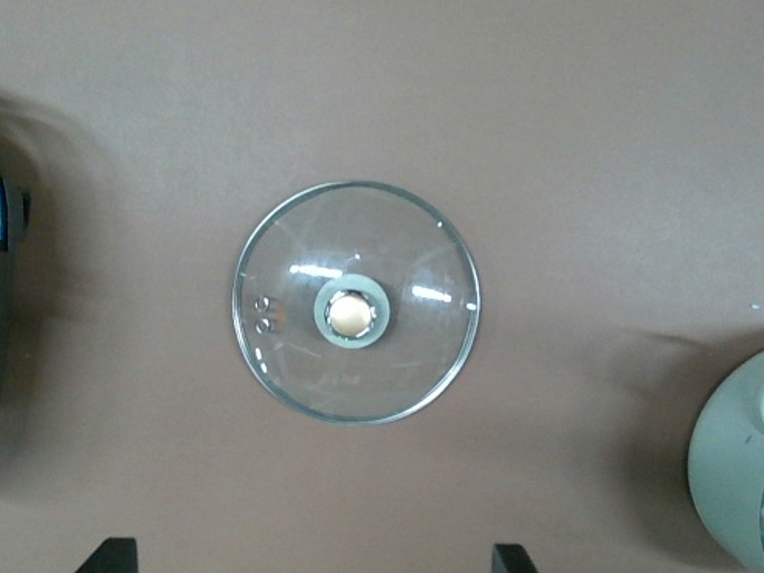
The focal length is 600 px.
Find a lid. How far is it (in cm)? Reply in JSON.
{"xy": [357, 295], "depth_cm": 53.6}
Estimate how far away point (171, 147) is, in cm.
57.3
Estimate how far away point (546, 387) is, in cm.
60.2
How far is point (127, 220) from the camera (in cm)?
58.8
